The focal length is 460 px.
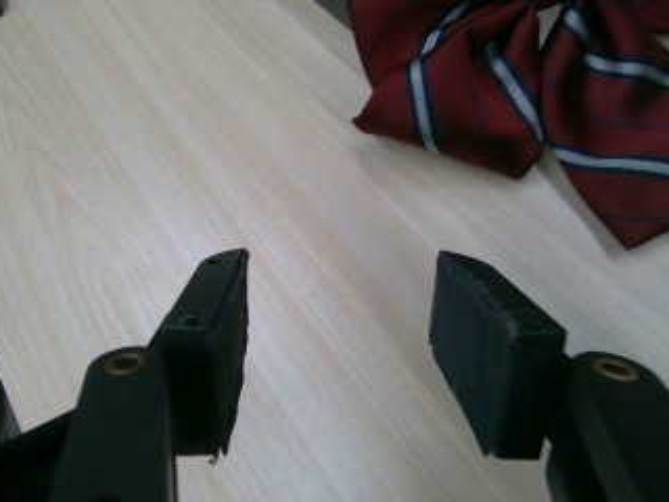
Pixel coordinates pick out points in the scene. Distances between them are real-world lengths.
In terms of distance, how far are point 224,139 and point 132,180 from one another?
1.96 inches

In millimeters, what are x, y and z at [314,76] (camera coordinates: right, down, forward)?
(-9, -79, 206)

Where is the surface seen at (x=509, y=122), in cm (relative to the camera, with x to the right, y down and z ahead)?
(6.0, -4.5, 16.4)

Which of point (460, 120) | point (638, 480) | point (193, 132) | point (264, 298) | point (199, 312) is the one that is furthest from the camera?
point (193, 132)

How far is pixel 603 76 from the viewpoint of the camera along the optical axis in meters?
0.17

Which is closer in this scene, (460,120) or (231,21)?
(460,120)

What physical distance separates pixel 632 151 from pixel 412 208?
7.5 centimetres

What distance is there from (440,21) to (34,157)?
21.0cm

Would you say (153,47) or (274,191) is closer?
(274,191)

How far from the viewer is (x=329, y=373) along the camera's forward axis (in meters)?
0.17

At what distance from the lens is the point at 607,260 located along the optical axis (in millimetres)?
165

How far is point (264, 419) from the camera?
0.17 metres

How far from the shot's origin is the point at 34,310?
0.671 feet

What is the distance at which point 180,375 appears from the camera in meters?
0.07

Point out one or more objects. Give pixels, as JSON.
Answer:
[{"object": "striped bow tie", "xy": [532, 95]}]

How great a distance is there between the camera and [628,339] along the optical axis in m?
0.16

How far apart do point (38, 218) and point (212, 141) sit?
99 millimetres

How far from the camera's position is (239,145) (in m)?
0.20
